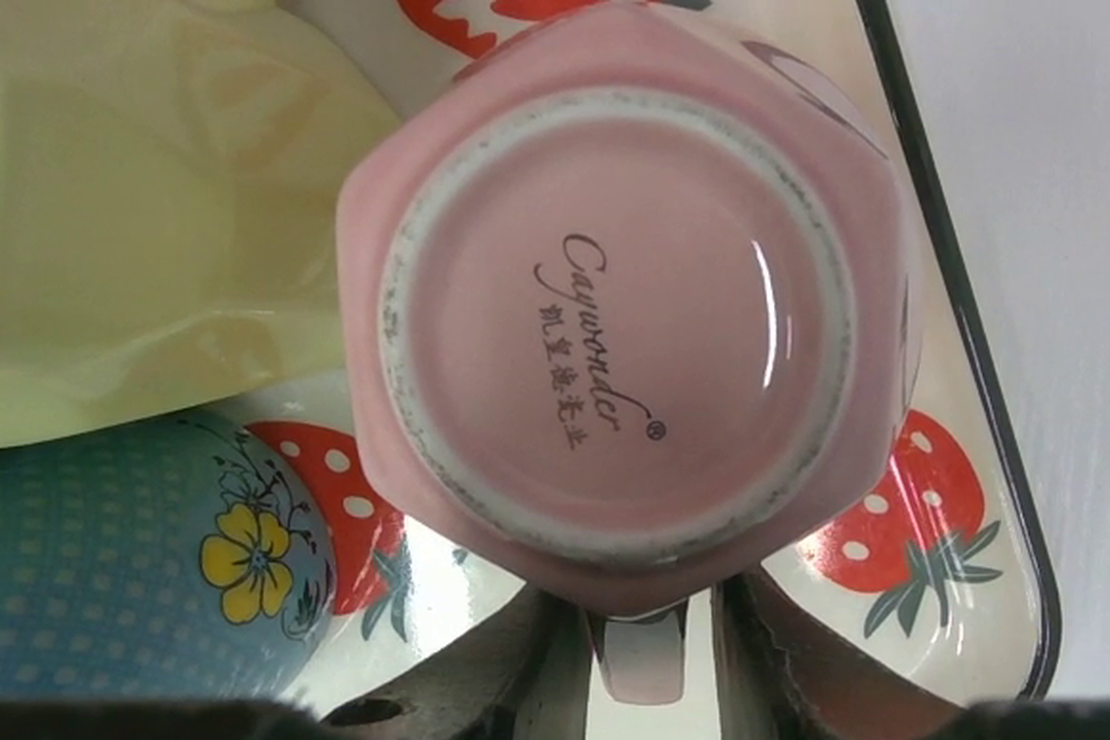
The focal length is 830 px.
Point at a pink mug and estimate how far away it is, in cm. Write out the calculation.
Position in the image: (626, 227)
Opposite edges: (365, 463), (883, 152)
Apparent span = sqrt((883 - 365)^2 + (463 - 152)^2) = 604 px
Physical span: about 6.5 cm
Distance = focal length * physical span / apparent span = 830 * 6.5 / 604 = 8.9 cm
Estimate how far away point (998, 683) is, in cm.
20.0
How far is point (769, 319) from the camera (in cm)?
8.5
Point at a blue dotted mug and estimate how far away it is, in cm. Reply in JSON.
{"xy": [100, 563], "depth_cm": 14.0}
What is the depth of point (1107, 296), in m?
0.188
